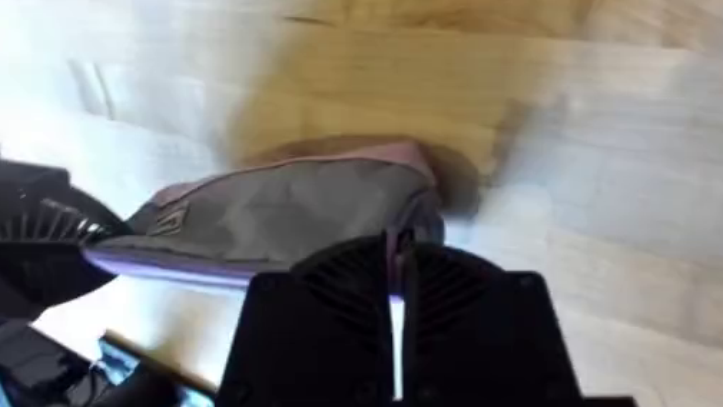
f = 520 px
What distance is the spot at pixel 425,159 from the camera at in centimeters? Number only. 29.5
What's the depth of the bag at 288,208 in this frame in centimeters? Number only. 27.4
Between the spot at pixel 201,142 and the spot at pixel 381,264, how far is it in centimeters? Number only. 27.5
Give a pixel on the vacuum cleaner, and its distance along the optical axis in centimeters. can't see any vacuum cleaner
